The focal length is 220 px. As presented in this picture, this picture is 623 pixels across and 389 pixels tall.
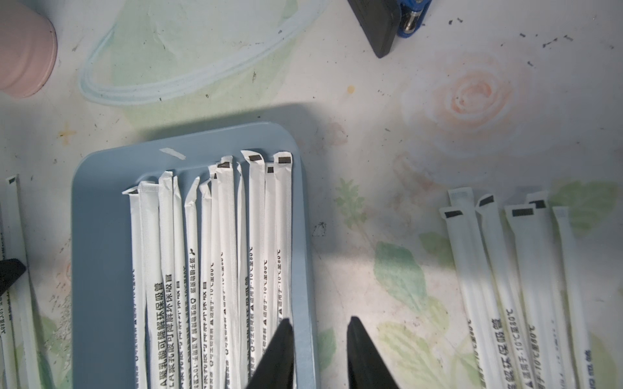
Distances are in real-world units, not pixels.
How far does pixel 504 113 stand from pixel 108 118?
0.352 m

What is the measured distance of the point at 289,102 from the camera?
185 millimetres

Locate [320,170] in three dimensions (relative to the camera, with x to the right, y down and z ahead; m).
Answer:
(0.005, -0.023, 0.176)

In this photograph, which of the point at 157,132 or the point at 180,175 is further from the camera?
the point at 157,132

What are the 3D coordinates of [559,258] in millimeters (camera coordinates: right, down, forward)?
(160, 35, 142)

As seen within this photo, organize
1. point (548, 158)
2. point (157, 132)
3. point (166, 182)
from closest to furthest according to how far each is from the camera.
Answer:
1. point (548, 158)
2. point (166, 182)
3. point (157, 132)

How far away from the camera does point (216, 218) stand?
0.590 ft

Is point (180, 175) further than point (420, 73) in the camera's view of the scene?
Yes

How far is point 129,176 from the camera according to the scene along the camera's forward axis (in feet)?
0.637

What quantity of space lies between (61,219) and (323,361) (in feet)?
0.975

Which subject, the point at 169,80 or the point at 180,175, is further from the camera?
the point at 169,80

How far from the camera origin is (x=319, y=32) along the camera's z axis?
7.19 inches

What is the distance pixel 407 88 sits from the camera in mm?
166

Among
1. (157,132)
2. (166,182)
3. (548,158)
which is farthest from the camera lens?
(157,132)

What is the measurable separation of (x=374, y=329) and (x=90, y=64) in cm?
36.9

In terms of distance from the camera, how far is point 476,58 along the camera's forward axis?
0.158 m

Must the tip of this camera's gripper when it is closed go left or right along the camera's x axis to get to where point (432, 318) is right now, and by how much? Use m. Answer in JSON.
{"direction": "right", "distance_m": 0.084}

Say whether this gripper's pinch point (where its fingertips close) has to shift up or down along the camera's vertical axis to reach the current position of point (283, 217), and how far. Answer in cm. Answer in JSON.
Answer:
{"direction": "up", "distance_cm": 3.9}

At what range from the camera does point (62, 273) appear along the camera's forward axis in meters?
0.226

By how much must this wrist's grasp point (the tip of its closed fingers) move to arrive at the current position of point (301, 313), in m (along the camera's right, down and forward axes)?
(-0.010, 0.030, 0.072)

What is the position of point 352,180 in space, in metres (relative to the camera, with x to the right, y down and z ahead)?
(0.031, -0.015, 0.171)

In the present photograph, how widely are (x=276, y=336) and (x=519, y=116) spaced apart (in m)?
0.199

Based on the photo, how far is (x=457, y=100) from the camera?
15.9 centimetres

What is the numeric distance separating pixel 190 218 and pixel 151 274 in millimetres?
57

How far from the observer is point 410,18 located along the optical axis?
0.150 metres

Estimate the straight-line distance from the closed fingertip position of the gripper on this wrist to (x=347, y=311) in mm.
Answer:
81

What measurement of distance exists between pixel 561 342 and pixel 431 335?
7.6 centimetres
